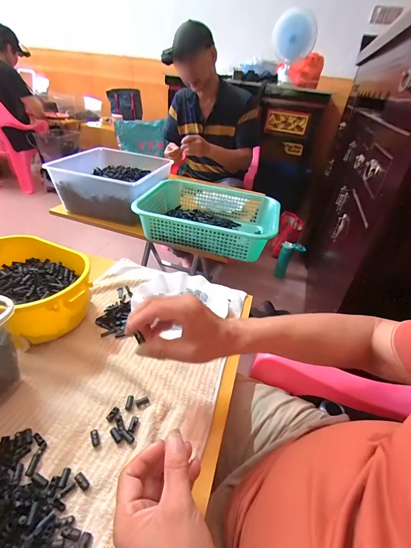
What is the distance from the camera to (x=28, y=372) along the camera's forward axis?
1.341ft

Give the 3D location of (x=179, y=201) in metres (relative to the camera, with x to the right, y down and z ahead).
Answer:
(-0.090, -0.249, 0.936)

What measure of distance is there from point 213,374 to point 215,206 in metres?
0.630

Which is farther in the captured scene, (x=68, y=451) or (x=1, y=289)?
(x=1, y=289)

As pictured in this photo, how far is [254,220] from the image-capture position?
2.978ft

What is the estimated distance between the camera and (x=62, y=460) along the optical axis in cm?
32.8

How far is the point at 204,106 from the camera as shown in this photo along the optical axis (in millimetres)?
1299

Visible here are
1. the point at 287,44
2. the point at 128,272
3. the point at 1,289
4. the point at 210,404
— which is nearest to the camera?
the point at 210,404

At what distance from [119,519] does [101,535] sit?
0.083 meters

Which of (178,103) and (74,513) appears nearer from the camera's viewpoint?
(74,513)

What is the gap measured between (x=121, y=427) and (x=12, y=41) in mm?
2529

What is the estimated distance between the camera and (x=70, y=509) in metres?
0.292

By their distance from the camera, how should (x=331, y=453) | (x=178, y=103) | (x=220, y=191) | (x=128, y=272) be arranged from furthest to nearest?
(x=178, y=103)
(x=220, y=191)
(x=128, y=272)
(x=331, y=453)

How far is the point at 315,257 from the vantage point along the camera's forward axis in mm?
1516

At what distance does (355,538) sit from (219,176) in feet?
4.764

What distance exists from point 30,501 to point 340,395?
1.481 ft

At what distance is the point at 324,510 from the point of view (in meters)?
0.232

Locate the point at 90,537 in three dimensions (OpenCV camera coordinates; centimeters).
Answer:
(-11.5, 26.5, 27.4)

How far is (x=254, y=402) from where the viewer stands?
46.7 cm

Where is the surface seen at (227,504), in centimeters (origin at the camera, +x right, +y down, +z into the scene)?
(2.8, 29.8, 35.3)

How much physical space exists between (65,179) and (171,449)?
787 millimetres

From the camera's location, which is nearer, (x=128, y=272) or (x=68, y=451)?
(x=68, y=451)

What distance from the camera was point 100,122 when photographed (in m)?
2.202
